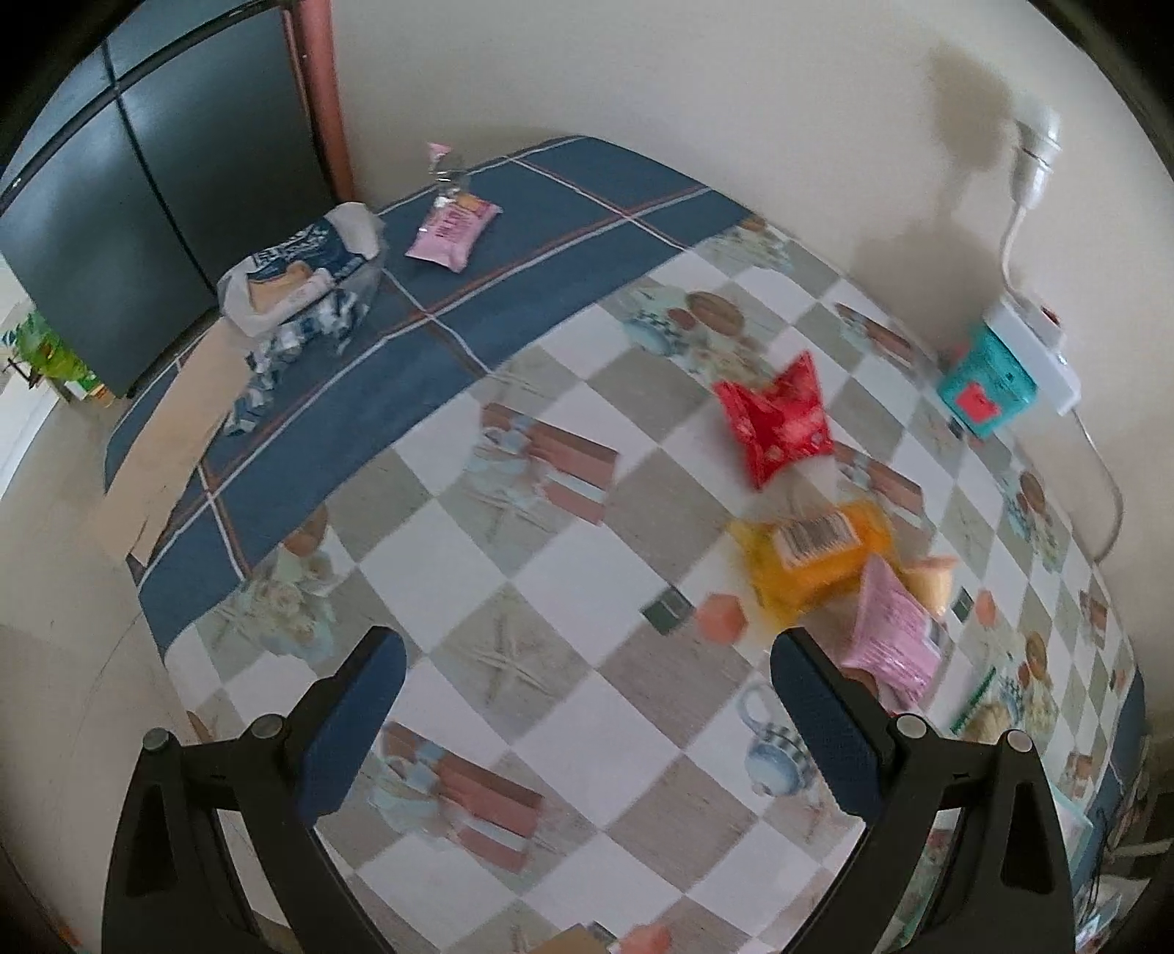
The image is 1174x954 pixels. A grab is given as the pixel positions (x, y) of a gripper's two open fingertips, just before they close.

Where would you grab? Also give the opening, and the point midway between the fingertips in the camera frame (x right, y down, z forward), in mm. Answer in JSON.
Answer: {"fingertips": [[747, 381], [815, 478]], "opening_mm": 80, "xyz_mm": [129, -50, 274]}

